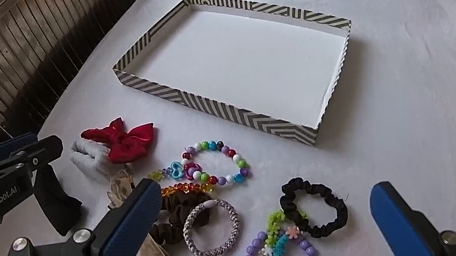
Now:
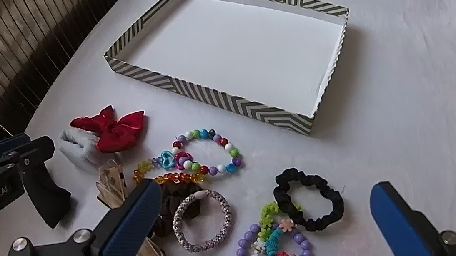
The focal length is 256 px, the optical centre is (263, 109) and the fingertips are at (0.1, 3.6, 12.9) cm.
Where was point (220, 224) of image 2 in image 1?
[229, 231]
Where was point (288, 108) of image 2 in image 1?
[293, 120]
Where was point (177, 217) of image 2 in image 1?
[187, 225]
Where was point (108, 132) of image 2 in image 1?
[119, 144]
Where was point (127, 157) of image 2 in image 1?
[138, 167]
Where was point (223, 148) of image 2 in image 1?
[231, 159]
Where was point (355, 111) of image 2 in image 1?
[358, 122]
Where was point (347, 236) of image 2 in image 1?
[351, 243]
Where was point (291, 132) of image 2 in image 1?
[297, 143]
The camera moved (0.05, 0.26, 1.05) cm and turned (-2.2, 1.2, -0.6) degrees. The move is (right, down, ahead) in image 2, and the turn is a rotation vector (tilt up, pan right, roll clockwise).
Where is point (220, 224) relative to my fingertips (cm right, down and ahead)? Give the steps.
Same point in image 1: (229, 231)
Lens distortion: too large to triangulate
Depth by eye ≈ 23.0 cm
Right of the camera ≈ -4.2 cm
Down from the camera ≈ 11.2 cm
Offset = (right, down, depth) - fingertips = (-4.2, 11.2, 23.0) - (0.1, 3.6, 12.9) = (-4.3, 7.6, 10.1) cm
Between the fingers? no
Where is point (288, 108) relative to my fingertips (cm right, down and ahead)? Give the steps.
Same point in image 1: (293, 120)
Lens distortion: small
Corrected for the turn = (293, 120) rotated by (2.2, -1.2, 0.6) degrees = (287, 110)
Parallax in y = 110 - 108 = 2 px, too small to triangulate
Depth by eye ≈ 30.4 cm
Right of the camera = (x - centre x) * depth / focal length = (288 - 263) * 30.4 / 256 = 3.0 cm
Down from the camera = (y - centre y) * depth / focal length = (108 - 109) * 30.4 / 256 = -0.1 cm
Offset = (right, down, depth) - fingertips = (3.0, -0.1, 30.4) - (0.1, 3.6, 12.9) = (2.9, -3.7, 17.5) cm
Between the fingers? no
